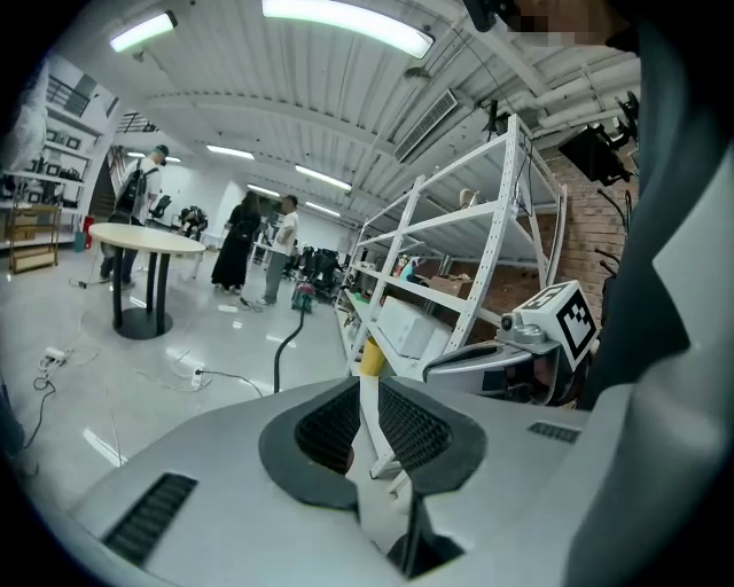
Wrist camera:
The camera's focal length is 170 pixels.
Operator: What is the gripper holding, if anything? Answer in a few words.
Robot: Nothing
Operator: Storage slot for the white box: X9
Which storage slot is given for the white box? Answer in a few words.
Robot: X9
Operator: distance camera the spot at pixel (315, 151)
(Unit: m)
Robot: 2.87 m
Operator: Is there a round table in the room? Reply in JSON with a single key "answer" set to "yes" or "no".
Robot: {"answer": "yes"}
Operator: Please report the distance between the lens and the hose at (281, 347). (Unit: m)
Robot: 1.62 m
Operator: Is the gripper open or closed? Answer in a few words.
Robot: Slightly open
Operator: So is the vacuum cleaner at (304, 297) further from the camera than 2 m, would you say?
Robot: yep
